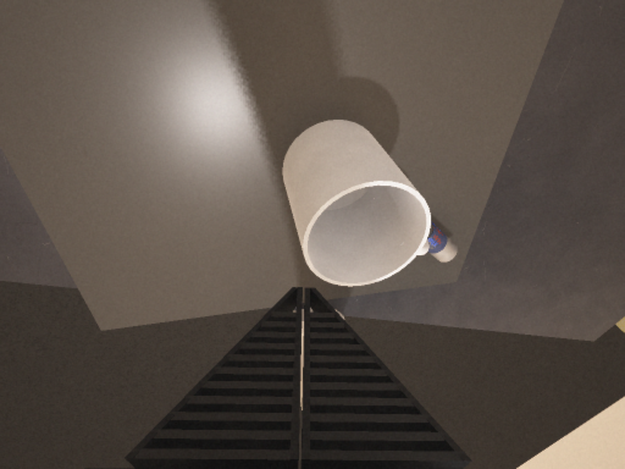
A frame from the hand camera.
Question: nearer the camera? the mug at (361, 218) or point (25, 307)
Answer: mug at (361, 218)

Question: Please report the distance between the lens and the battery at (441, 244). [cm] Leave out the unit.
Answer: 37.7

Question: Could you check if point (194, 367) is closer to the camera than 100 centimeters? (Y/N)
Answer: N

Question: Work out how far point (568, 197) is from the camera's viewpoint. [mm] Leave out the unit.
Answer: 408

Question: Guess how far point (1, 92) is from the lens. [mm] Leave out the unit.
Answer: 240

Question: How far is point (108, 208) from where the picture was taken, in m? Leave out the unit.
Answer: 0.306

